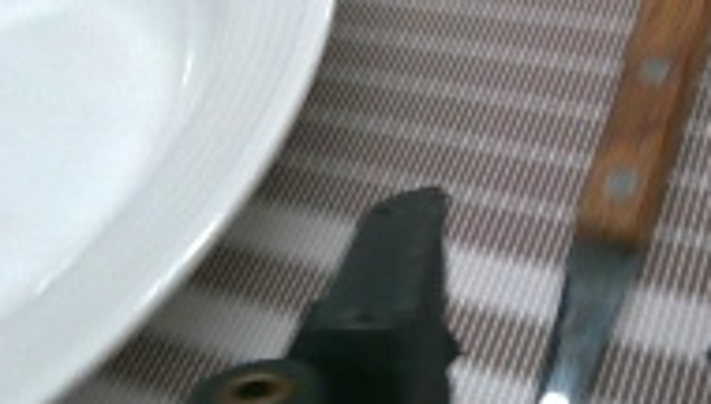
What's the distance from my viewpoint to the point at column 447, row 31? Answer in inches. 7 in
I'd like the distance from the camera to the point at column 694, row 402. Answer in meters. 0.12 m
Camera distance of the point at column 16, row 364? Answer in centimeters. 14 cm
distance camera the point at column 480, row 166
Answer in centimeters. 17 cm
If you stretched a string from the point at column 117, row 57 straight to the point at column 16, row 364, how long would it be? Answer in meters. 0.10 m
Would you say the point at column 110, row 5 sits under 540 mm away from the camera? yes
